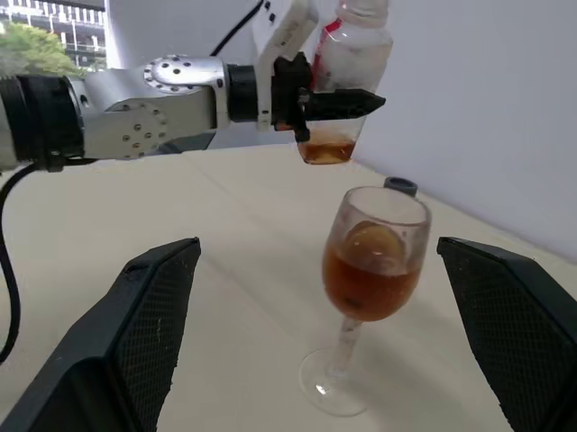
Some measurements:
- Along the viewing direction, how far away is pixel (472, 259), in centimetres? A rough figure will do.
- Approx. 9 cm.
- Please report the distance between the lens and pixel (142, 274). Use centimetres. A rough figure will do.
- Approx. 7 cm.
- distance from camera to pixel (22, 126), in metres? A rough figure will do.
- Approx. 0.23 m.
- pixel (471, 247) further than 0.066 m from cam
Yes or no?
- Yes.
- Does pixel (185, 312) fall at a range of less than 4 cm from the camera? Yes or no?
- No.
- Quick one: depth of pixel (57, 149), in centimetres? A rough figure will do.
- Approx. 24 cm.
